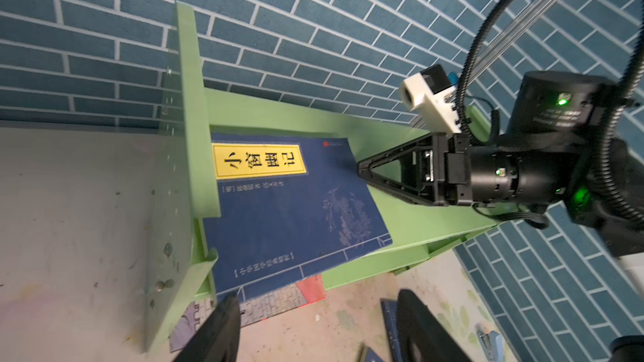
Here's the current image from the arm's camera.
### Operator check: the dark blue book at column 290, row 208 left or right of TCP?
left

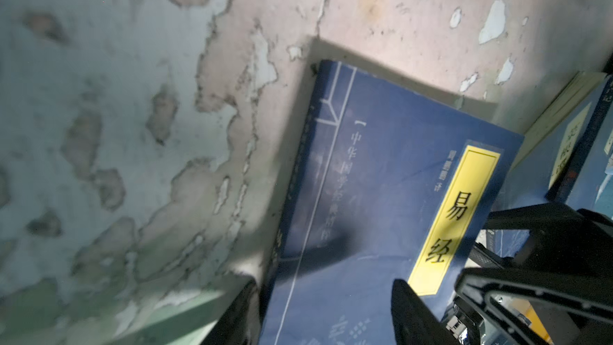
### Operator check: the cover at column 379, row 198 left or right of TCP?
right

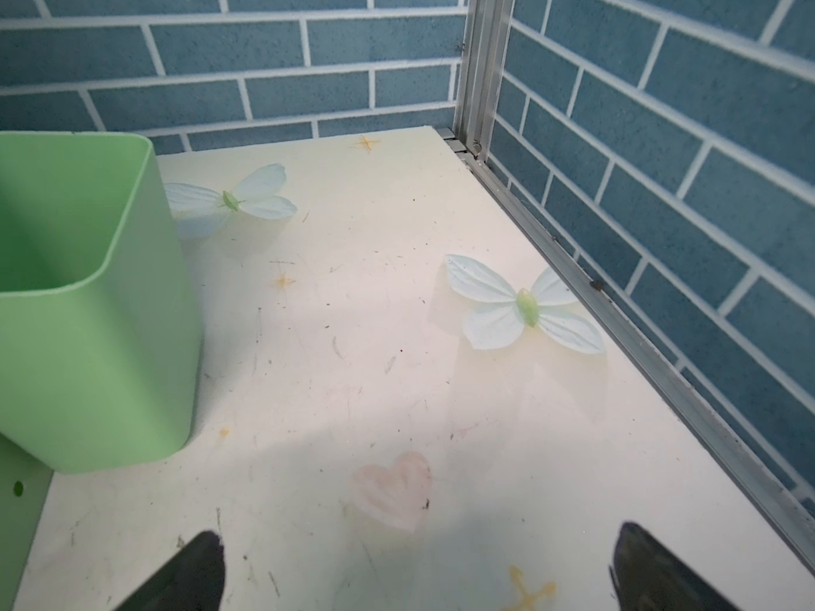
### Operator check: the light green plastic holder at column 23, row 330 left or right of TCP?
left

